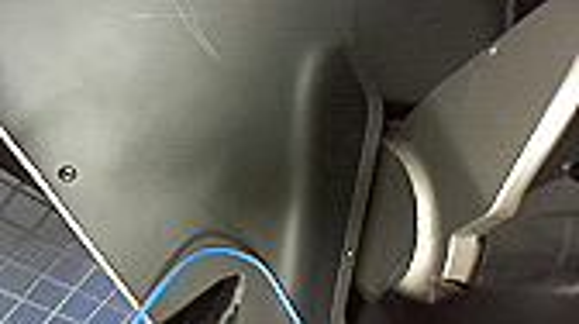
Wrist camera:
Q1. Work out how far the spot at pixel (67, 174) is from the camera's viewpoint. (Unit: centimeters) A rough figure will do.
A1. Depth: 18 centimeters.

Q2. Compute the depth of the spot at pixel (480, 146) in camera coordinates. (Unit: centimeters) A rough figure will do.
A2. Its depth is about 14 centimeters.

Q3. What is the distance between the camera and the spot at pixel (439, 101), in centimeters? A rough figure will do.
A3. Estimated at 17 centimeters.

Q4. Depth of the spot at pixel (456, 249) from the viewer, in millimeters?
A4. I'd estimate 155 millimeters.

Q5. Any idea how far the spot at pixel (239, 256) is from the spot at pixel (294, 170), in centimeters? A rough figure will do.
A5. ~7 centimeters

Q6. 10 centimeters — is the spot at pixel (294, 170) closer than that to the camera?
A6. Nope.

